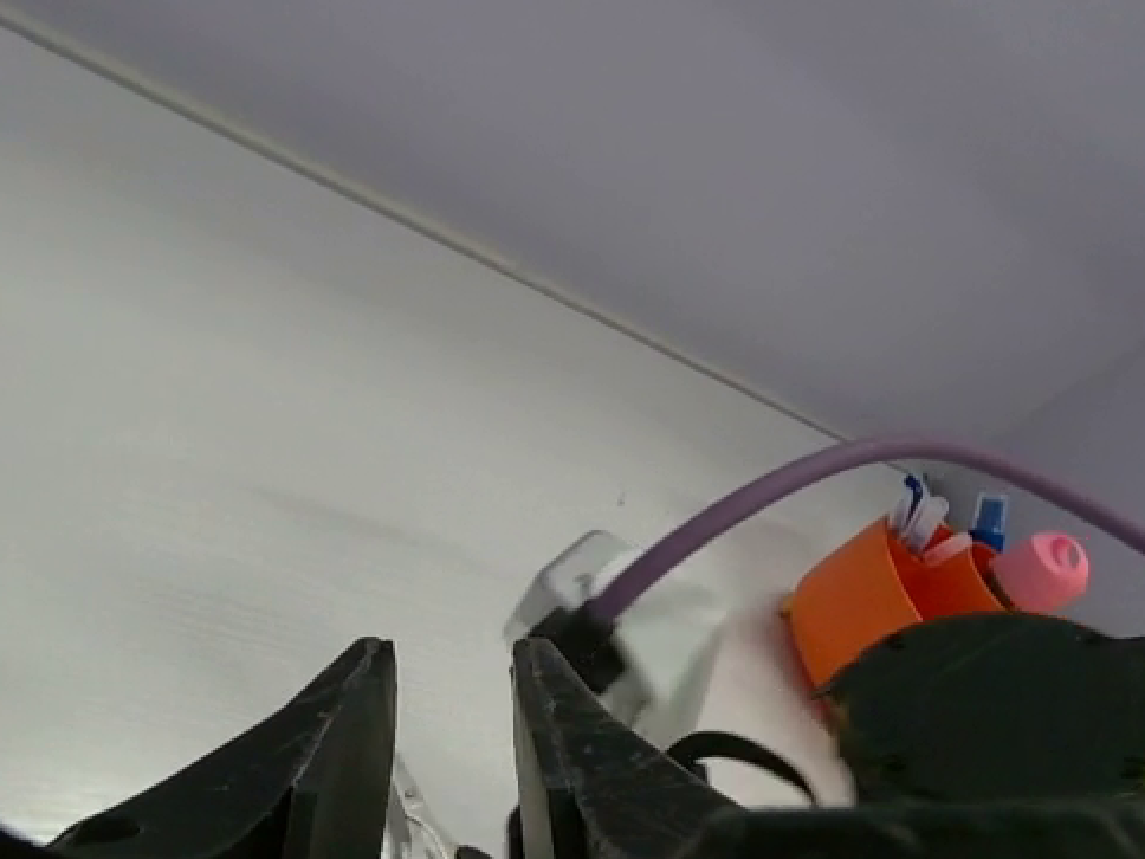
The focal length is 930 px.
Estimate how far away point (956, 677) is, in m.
0.176
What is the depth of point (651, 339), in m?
0.801
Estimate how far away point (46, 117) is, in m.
0.480
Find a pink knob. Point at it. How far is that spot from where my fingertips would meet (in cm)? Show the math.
Where the fingertips would meet: at (450, 654), depth: about 14.9 cm
Pink knob: at (1039, 573), depth: about 50.8 cm
Ahead = object depth - fingertip depth = 50.8 - 14.9 = 35.9 cm
Right of the fingertips: about 31.2 cm
Down from the fingertips: about -0.5 cm
Straight-line distance = sqrt(ahead^2 + right^2 + down^2) = sqrt(35.9^2 + 31.2^2 + (-0.5)^2) = 47.6 cm
